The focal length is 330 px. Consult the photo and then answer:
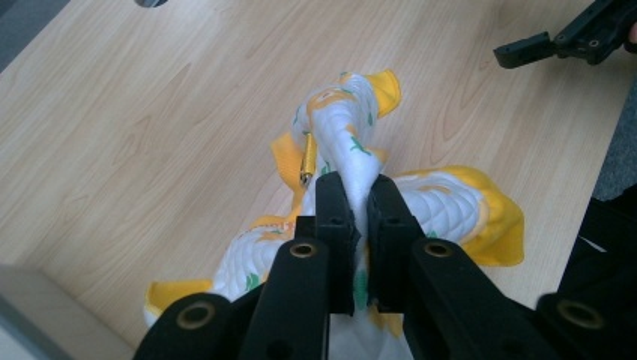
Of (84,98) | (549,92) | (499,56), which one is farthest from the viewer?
(84,98)

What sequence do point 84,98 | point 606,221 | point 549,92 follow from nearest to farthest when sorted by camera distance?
point 549,92 < point 84,98 < point 606,221

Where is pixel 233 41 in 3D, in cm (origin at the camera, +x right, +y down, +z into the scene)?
(-9.3, -15.2, 35.5)

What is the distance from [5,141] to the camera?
0.337 m

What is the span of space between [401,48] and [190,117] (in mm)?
230

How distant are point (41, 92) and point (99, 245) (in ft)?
0.631

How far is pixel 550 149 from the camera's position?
30.1 centimetres

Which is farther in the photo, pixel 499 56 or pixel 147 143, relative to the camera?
pixel 147 143

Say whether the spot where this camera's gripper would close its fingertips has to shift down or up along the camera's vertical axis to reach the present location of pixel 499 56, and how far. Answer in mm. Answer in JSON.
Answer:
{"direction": "up", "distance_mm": 112}

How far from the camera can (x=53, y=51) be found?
366 mm

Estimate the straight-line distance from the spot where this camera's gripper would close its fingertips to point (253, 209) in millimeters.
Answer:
199

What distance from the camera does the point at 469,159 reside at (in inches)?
11.88

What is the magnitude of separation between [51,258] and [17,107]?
0.581ft

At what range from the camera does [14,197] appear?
12.52 inches

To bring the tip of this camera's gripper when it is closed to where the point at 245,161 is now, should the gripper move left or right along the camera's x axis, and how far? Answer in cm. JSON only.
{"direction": "left", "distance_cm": 8.0}

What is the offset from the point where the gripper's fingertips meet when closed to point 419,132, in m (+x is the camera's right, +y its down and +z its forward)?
(0.087, -0.053, 0.198)

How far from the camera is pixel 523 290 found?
0.267 m

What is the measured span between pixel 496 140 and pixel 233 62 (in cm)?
27.6

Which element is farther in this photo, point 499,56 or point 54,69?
point 54,69

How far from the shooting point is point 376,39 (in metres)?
0.345

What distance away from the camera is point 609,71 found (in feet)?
1.050

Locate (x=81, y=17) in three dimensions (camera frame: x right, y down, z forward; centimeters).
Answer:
(-27.8, -19.1, 37.9)

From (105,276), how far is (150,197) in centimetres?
7.9

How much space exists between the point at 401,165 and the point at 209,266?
19.6 centimetres

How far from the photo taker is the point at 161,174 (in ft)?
1.032

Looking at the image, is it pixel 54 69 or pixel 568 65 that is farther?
pixel 54 69

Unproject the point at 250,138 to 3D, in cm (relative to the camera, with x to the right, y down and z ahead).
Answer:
(-6.7, -4.1, 32.0)
